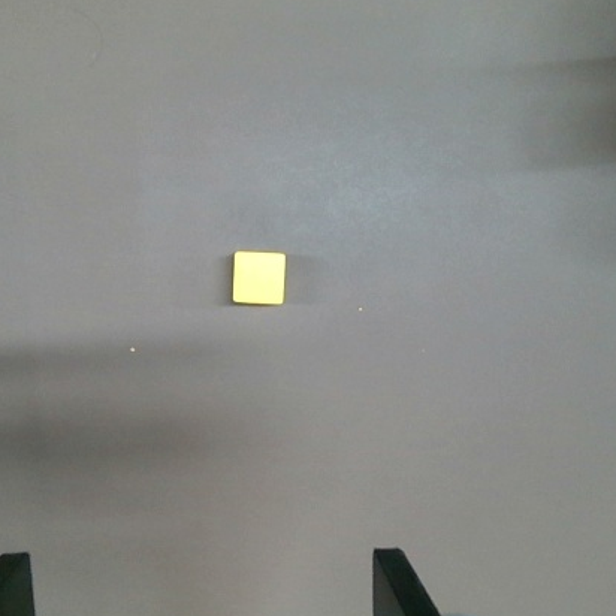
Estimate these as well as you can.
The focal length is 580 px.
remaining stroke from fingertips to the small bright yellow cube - 41 cm
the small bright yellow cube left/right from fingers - right by 3 cm
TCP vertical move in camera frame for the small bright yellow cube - up
